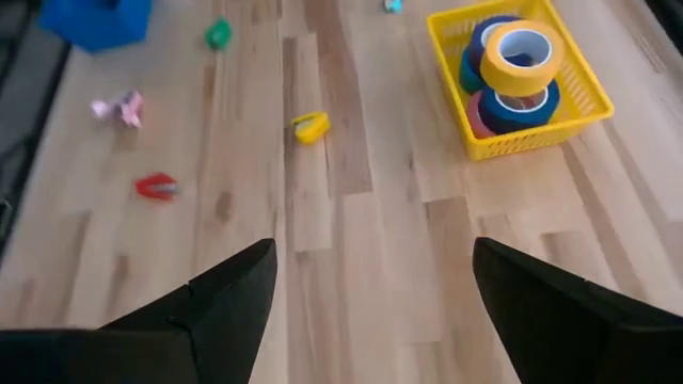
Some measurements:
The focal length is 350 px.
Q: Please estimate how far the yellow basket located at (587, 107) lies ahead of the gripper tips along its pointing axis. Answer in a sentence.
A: The approach depth from the fingertips to the yellow basket located at (587, 107) is about 19.7 centimetres.
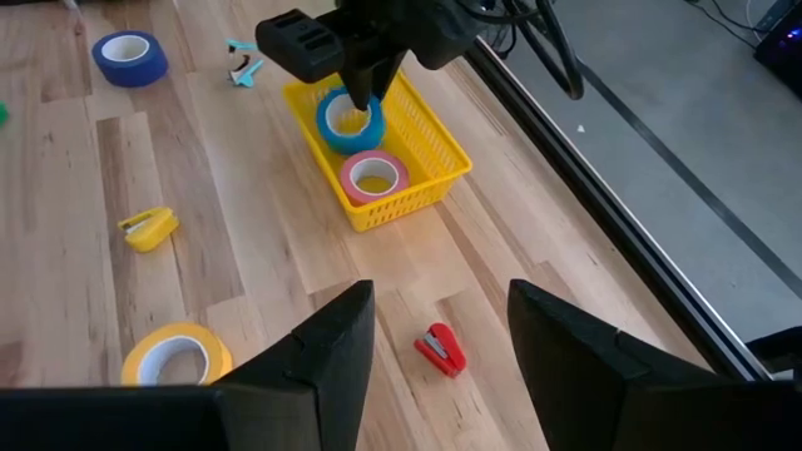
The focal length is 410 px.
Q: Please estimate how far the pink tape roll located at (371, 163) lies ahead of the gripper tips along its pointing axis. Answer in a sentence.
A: The approach depth from the fingertips to the pink tape roll located at (371, 163) is about 26.9 centimetres.
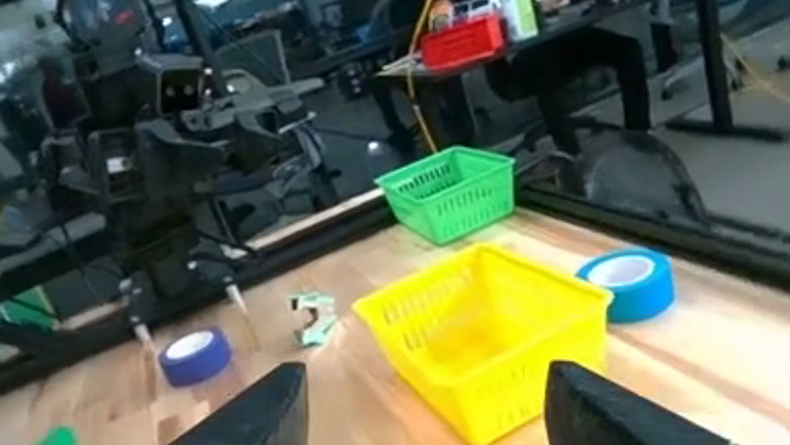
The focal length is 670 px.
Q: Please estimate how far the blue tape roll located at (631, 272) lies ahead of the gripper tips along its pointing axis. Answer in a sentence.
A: The approach depth from the fingertips to the blue tape roll located at (631, 272) is about 33.9 centimetres.
